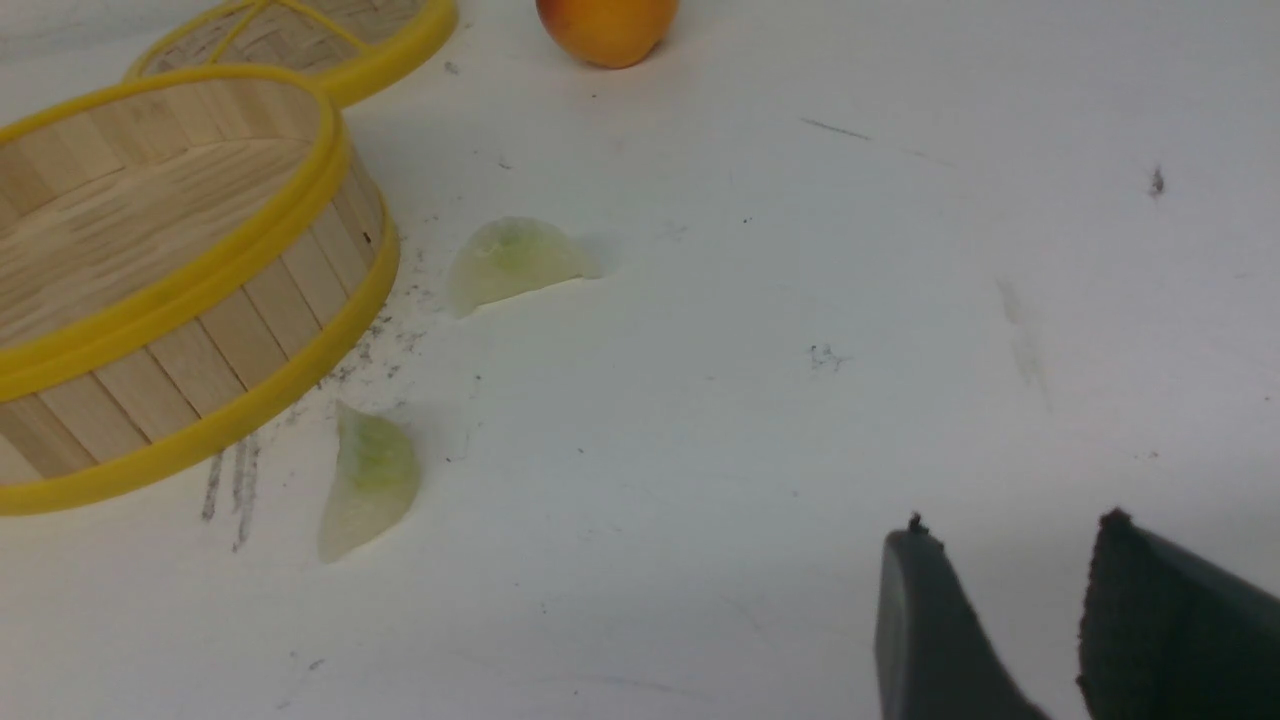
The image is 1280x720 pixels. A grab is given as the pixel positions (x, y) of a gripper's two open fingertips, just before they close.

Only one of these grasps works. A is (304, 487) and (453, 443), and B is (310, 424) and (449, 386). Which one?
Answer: A

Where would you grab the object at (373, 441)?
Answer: [[317, 480], [444, 458]]

